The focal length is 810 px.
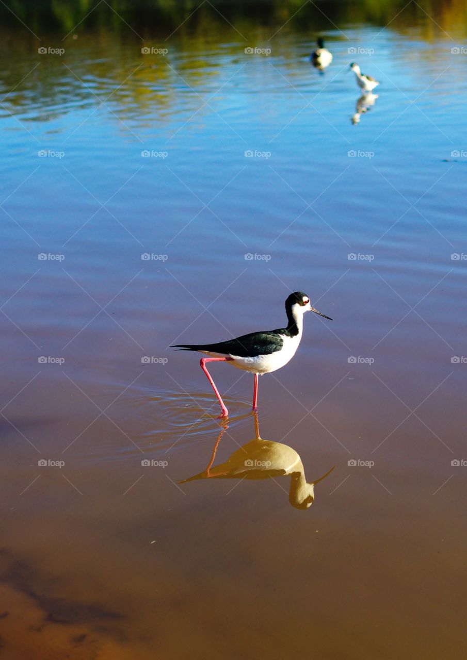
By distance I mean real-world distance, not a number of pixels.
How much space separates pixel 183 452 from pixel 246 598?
72.5 inches

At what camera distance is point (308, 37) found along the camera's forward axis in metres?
29.0

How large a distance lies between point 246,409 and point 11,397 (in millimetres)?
2113

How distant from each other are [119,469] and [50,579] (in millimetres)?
1298

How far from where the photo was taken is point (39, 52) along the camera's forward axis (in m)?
26.5

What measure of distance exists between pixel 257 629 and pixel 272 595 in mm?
294

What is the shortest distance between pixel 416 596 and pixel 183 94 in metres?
16.6

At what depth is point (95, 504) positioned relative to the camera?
19.3 ft

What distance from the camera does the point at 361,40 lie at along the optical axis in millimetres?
27703

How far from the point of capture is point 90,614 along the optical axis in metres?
4.81

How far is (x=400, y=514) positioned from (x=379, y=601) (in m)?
0.91

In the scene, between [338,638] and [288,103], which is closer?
[338,638]

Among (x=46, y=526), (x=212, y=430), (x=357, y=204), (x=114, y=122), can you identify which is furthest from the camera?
(x=114, y=122)

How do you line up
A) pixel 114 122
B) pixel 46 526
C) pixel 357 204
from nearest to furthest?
pixel 46 526, pixel 357 204, pixel 114 122

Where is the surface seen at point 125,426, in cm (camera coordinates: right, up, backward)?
(-92, -82, -689)

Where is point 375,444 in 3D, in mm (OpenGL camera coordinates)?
(1138, -918, -6480)

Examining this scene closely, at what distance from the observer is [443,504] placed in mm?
5723

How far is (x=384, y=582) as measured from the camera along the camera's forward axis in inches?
197

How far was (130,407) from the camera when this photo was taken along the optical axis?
718cm

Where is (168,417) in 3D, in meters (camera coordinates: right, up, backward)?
(-0.57, -0.76, -7.05)

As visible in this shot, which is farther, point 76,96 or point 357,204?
point 76,96

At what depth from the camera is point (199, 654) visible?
14.9 ft

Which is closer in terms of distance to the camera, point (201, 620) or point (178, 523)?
point (201, 620)
